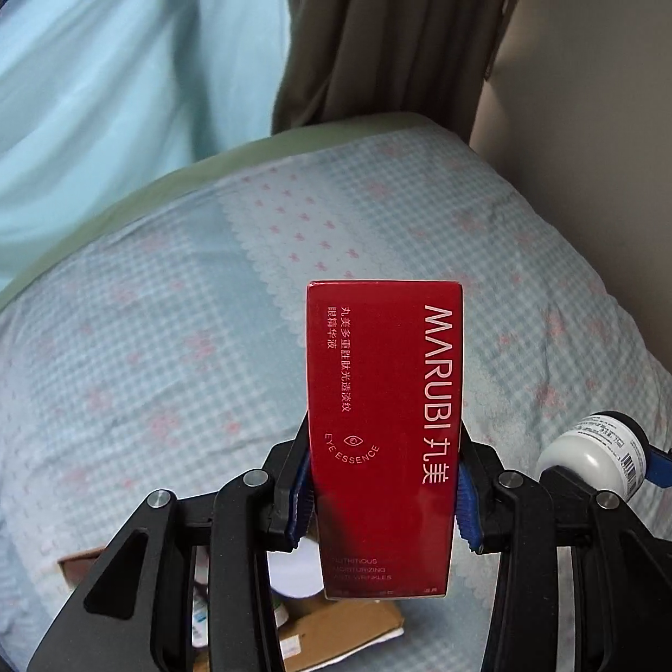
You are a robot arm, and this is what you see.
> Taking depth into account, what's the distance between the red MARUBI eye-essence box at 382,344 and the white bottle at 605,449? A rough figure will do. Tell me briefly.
That's roughly 0.13 m.
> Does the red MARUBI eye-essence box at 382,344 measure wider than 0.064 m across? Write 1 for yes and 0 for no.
0
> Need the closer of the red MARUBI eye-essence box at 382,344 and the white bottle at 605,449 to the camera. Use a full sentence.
The red MARUBI eye-essence box is closer to the camera.
